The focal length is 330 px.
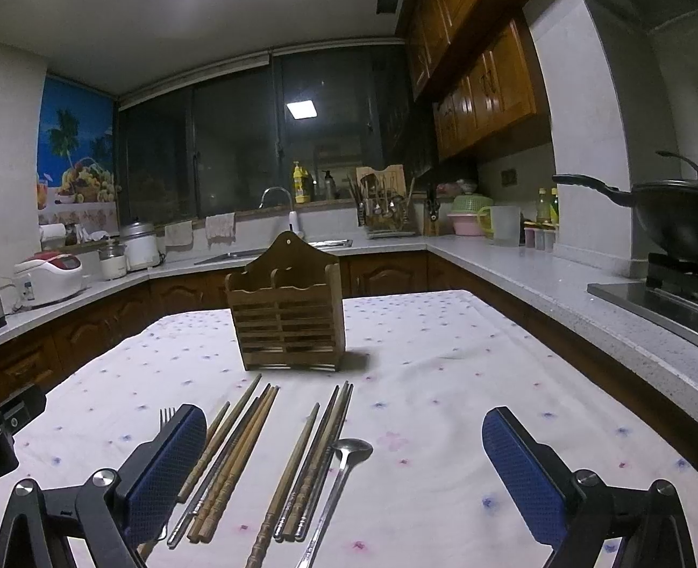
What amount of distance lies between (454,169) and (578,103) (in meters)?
1.444

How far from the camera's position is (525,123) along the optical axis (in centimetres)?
95.3

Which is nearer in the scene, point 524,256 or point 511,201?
point 524,256

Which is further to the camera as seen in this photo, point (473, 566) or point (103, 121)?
point (103, 121)

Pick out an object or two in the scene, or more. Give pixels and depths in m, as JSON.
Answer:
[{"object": "wooden holder", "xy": [287, 314], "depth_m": 0.426}, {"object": "worktop", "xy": [443, 373], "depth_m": 0.386}, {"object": "metal spoon", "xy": [325, 513], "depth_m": 0.194}]

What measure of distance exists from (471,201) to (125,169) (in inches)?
99.53

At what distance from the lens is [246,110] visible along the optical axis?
2063 millimetres

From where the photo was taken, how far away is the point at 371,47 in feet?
6.361

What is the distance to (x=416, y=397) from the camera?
13.40 inches

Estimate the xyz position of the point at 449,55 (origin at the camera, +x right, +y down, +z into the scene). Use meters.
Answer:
(0.458, -1.050, 1.199)

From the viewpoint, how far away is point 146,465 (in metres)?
0.063

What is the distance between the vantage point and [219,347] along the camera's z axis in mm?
541

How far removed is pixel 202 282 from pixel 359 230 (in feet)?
3.159

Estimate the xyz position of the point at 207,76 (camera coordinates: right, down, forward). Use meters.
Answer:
(-1.026, -1.568, 1.947)

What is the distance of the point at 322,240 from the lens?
2.008m

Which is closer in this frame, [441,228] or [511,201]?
[511,201]

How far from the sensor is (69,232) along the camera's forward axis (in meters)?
1.460

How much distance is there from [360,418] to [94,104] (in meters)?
2.812
